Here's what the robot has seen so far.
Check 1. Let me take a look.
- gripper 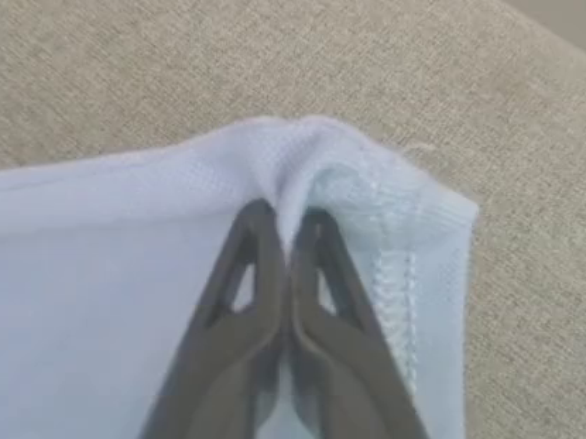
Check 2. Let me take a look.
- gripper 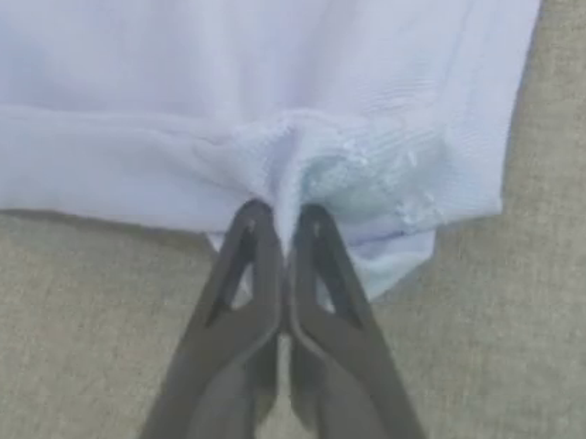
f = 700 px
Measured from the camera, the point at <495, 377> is 0.15 m away.
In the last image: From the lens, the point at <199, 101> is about 0.18 m away.
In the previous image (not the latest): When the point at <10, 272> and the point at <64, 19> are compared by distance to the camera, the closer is the point at <10, 272>.
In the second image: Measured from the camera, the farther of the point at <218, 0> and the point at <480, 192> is the point at <218, 0>.
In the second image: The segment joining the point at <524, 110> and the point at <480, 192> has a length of 0.04 m.
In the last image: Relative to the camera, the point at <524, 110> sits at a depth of 0.18 m.
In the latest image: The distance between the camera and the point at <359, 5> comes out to 0.18 m.
